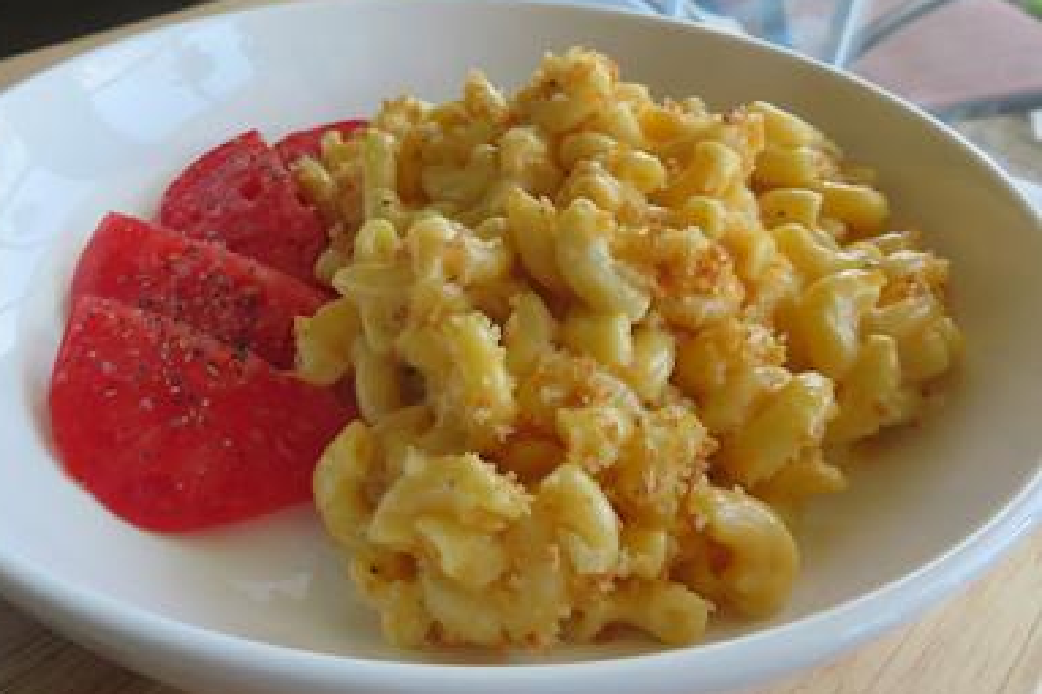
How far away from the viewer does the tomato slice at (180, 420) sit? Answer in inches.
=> 13.4 inches
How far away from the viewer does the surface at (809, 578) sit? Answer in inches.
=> 12.3 inches
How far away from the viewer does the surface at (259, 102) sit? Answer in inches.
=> 17.0 inches
